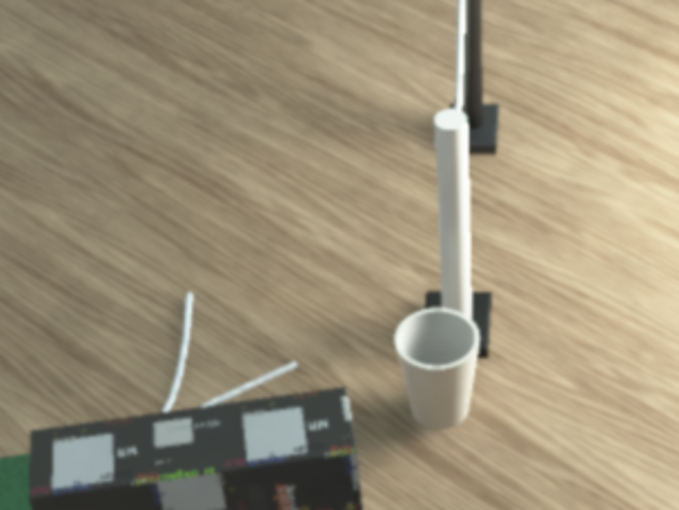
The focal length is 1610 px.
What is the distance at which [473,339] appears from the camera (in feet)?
4.346

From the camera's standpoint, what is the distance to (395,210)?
1.568 m

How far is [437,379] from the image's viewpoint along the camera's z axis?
1.301 meters

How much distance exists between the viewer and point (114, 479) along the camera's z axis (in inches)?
36.96

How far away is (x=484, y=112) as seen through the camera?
5.404 feet

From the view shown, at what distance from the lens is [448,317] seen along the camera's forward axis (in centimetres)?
134.0

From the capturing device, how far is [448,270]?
1.378 meters
